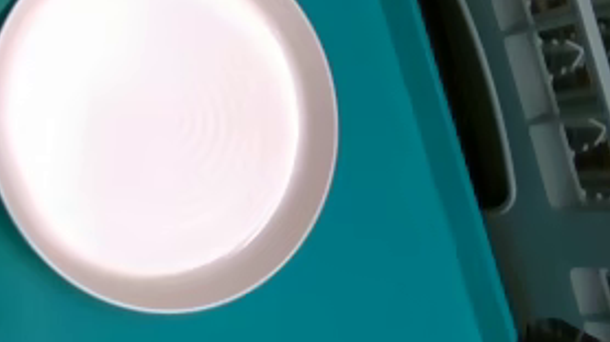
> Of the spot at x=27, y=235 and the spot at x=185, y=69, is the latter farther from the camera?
yes
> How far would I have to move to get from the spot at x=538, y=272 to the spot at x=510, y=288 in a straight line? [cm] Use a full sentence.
The distance from the spot at x=538, y=272 to the spot at x=510, y=288 is 2.5 cm.
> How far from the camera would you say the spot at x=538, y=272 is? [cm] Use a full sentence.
Seen from the camera, the spot at x=538, y=272 lies at a depth of 46.3 cm.
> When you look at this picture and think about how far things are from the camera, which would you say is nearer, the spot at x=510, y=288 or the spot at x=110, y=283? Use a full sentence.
The spot at x=510, y=288 and the spot at x=110, y=283 differ in depth, and the closer of them is the spot at x=110, y=283.
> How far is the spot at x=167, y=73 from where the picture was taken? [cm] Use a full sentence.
The spot at x=167, y=73 sits 35.4 cm from the camera.
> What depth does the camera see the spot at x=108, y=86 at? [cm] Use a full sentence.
From the viewpoint of this photo, the spot at x=108, y=86 is 33.7 cm away.
